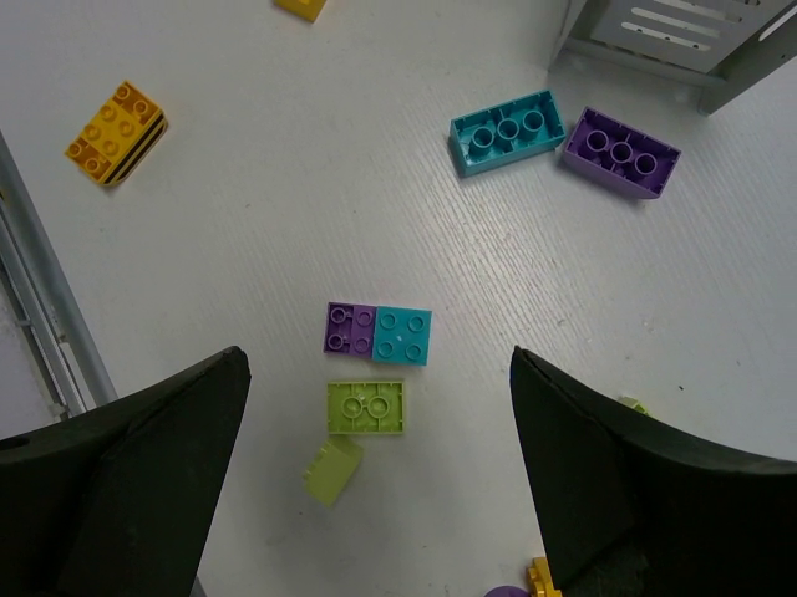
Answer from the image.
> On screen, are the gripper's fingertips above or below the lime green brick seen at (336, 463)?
above
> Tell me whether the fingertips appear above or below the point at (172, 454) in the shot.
above
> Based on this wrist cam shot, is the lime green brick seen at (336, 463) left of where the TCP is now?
yep
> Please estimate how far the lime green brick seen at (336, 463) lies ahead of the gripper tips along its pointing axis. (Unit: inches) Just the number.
1.0
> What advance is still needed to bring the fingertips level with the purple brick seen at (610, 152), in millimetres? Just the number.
176
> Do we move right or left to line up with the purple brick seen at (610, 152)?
right
